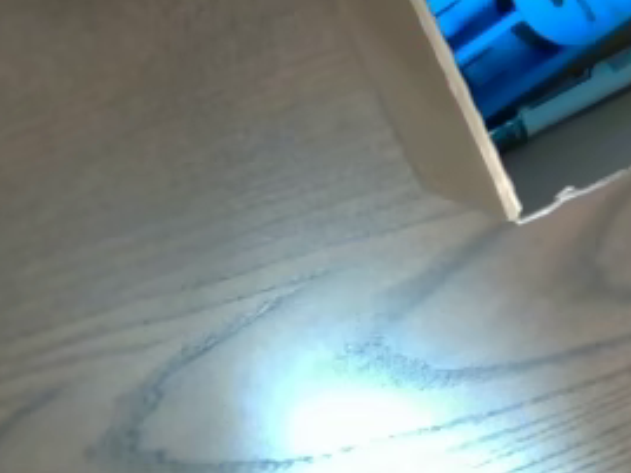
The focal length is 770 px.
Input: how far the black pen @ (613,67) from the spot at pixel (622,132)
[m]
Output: Straight line: 0.056 metres.
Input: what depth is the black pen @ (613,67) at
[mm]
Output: Estimated at 301 millimetres.
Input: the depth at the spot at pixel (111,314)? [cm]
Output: Around 31.0 centimetres.
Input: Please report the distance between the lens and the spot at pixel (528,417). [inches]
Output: The spot at pixel (528,417) sits about 13.3 inches away.
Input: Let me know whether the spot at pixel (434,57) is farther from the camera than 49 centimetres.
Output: No.
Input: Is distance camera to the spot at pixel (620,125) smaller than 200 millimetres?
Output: No.
